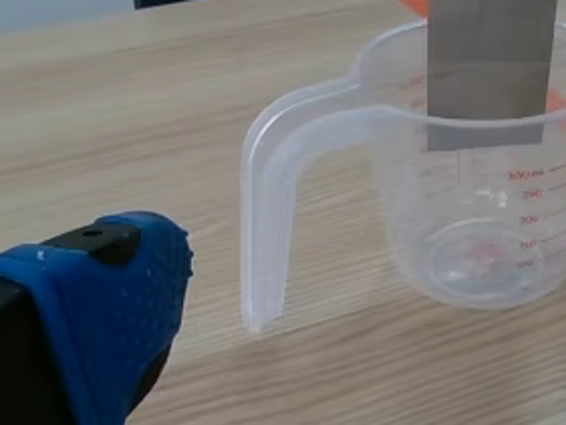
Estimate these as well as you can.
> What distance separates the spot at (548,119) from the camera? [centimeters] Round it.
Approx. 23 centimeters.
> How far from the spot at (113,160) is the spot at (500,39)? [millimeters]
Approx. 232 millimeters.
